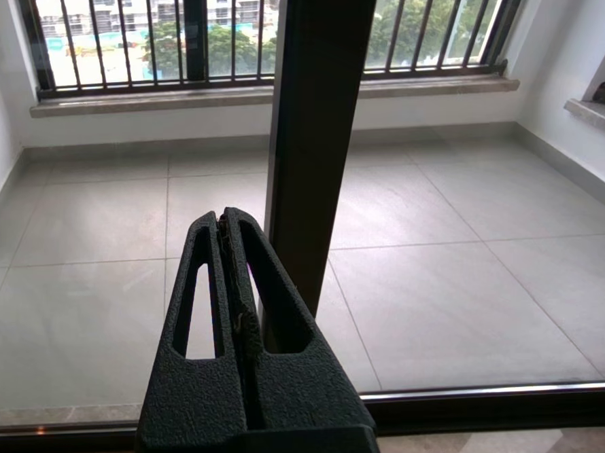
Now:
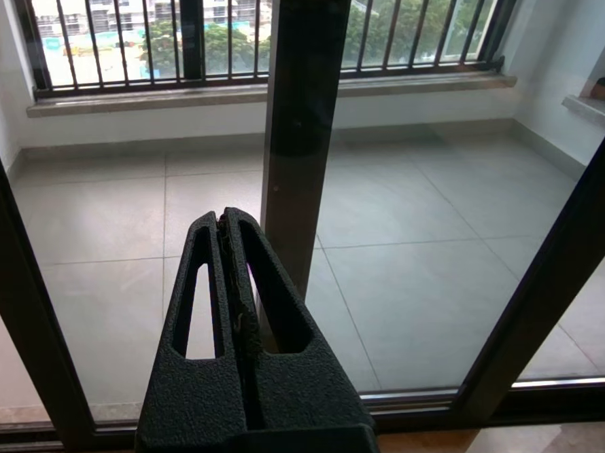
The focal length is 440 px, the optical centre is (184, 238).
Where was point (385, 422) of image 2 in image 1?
[385, 423]
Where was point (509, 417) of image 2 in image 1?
[510, 421]
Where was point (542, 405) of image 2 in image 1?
[544, 409]
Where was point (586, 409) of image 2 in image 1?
[588, 413]
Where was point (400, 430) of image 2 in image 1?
[401, 432]
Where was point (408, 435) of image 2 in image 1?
[409, 437]
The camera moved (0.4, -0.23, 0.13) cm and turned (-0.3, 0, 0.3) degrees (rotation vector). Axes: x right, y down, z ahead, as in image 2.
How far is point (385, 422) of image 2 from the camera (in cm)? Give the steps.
Match in image 1: (385, 423)
Lens distortion: small
Without the rotation = (385, 423) rotated by (0.3, 0, -0.3) degrees = (386, 419)
Shift in y = 419 − 422 = -3 px, too small to triangulate
Depth by eye ≈ 105.0 cm
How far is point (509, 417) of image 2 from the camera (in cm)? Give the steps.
Match in image 1: (510, 421)
Lens distortion: too large to triangulate
Depth by eye ≈ 108.0 cm
